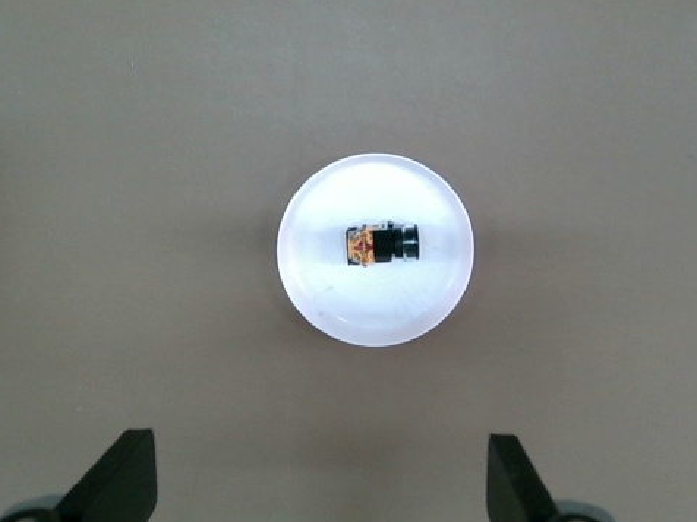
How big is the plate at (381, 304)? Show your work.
Physical span ~ 18.4 cm
Edge pixels: (277, 250), (473, 250)
Span in pixels = 473 - 277 = 196 px
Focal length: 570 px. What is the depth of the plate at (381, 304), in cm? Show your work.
Depth = focal length * physical span / span in pixels = 570 * 18.4 / 196 = 53.5 cm
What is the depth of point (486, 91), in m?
0.52
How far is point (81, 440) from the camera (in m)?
0.58
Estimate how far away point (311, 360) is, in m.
0.57
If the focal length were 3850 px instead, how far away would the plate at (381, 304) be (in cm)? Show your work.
Depth = focal length * physical span / span in pixels = 3850 * 18.4 / 196 = 361.4 cm
